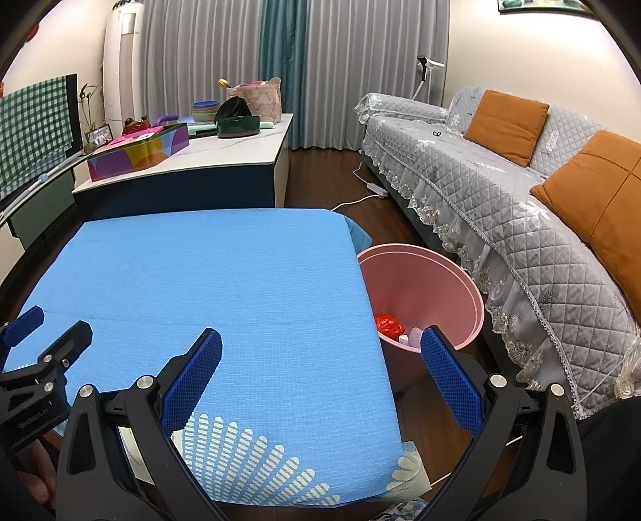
real distance the spot at pixel (481, 180) to the spot at pixel (216, 111) (m) = 0.96
depth of the spot at pixel (199, 204) (m) = 0.46
range to the spot at pixel (263, 281) (m) = 0.33
camera-to-spot at pixel (481, 180) distance (m) = 0.53
camera-to-spot at pixel (216, 111) distance (m) = 0.78
the spot at pixel (153, 177) depth value (m) = 0.41
